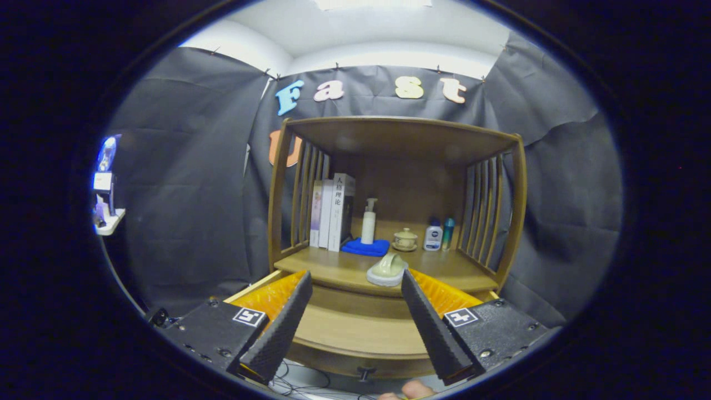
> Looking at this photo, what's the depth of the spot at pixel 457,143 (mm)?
~393 millimetres.
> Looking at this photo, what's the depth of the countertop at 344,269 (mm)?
~401 millimetres.
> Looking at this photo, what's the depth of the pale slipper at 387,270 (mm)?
~331 millimetres.
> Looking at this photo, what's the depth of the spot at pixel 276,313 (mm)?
~73 millimetres.
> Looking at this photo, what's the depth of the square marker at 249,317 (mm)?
~55 millimetres.
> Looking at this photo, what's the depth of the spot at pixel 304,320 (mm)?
~300 millimetres.
